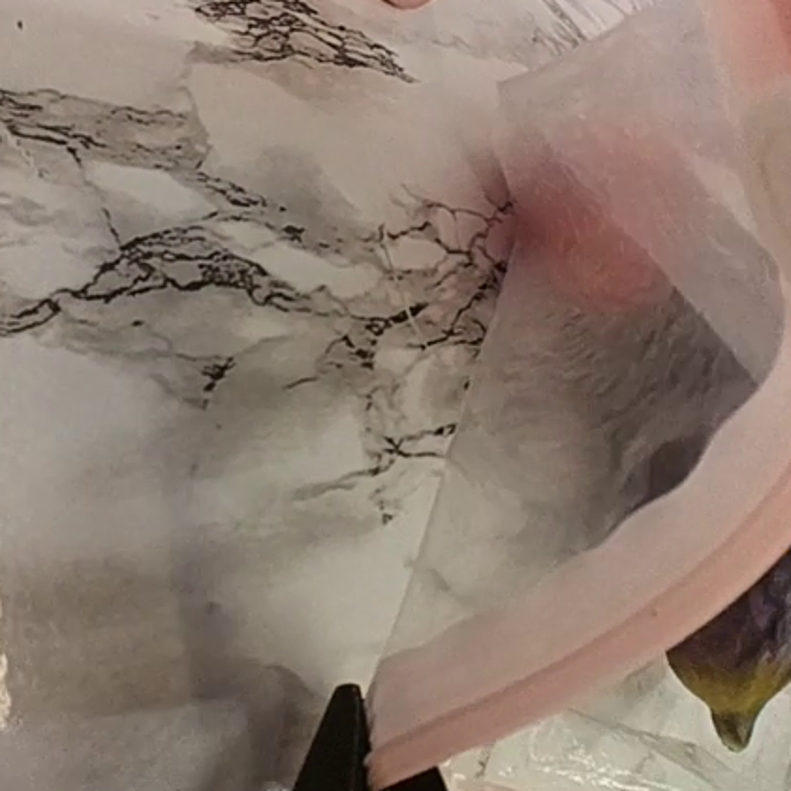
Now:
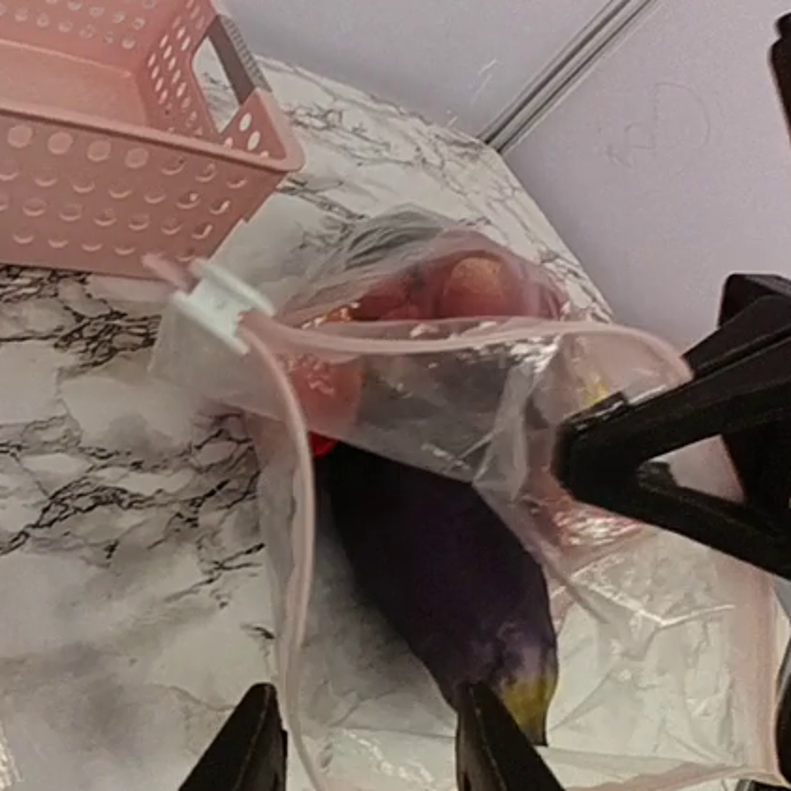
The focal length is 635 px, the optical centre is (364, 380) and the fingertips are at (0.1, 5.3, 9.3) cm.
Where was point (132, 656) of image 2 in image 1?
[212, 598]
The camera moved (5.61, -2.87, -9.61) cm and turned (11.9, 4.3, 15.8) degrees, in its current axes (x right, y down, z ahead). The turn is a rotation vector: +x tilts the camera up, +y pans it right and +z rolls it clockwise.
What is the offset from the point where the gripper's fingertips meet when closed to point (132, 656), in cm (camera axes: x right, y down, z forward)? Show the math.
Same point in image 1: (212, 598)
Lens distortion: too large to triangulate
Depth by eye ~ 18.0 cm
Right of the camera ~ -7.4 cm
Down from the camera ~ 8.8 cm
Offset = (right, down, depth) - fingertips = (-7.4, 8.8, 18.0) - (0.1, 5.3, 9.3) = (-7.5, 3.5, 8.7) cm
Would the fingertips close on that exact spot? no
